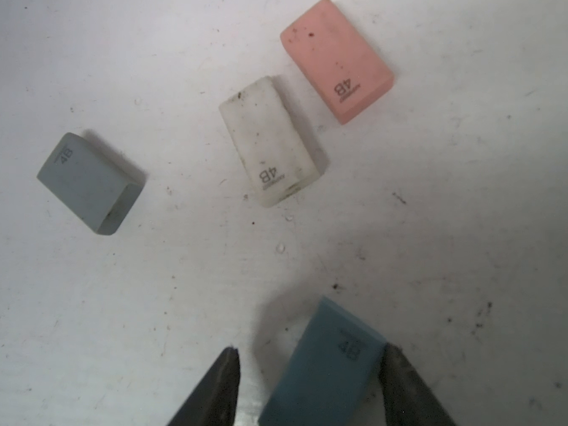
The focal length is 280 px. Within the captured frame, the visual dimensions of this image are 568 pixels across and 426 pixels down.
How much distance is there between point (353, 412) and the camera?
0.298 ft

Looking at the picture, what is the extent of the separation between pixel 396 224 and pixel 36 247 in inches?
6.46

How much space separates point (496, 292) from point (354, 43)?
98 mm

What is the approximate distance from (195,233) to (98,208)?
4.2 centimetres

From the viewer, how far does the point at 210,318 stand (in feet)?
0.39

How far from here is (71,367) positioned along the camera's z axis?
0.429ft

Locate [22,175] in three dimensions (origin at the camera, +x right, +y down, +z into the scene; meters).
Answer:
(-0.131, -0.018, 0.154)

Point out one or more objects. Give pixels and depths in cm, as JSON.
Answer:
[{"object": "blue eraser", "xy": [320, 383], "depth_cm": 9.4}]

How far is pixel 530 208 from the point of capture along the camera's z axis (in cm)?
9.1

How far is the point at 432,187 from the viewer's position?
10.0cm

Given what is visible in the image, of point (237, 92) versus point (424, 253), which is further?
point (237, 92)

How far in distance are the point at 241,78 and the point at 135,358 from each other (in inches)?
4.67

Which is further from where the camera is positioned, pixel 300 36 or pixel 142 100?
pixel 142 100

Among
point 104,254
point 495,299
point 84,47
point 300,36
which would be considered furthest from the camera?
point 84,47

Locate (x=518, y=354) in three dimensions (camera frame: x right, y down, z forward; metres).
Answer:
(0.076, 0.043, 0.087)

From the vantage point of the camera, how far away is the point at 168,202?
129 mm

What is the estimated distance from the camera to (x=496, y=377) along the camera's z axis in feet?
0.29

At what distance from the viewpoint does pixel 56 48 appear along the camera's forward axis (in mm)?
161
